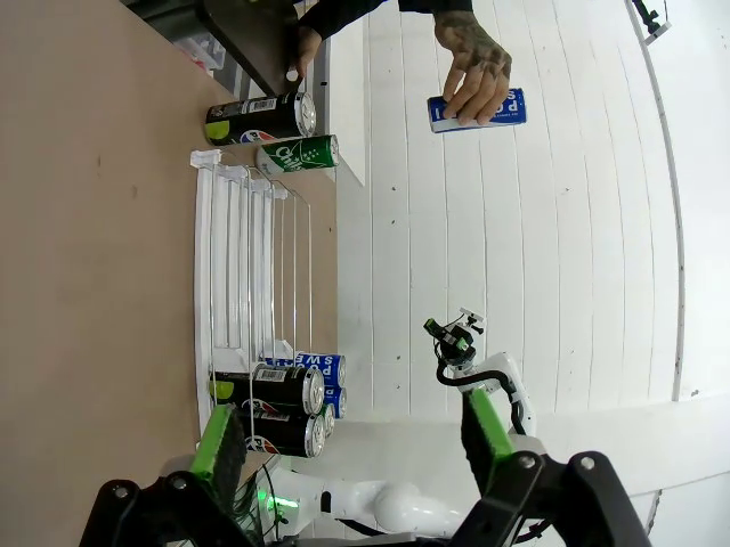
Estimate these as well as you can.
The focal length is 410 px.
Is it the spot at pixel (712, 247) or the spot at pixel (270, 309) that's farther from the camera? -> The spot at pixel (712, 247).
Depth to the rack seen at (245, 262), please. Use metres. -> About 0.60 metres.
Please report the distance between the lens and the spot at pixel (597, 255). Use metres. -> About 1.97 metres.
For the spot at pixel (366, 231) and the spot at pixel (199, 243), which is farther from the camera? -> The spot at pixel (366, 231).
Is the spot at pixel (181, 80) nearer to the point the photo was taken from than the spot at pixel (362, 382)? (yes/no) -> Yes.
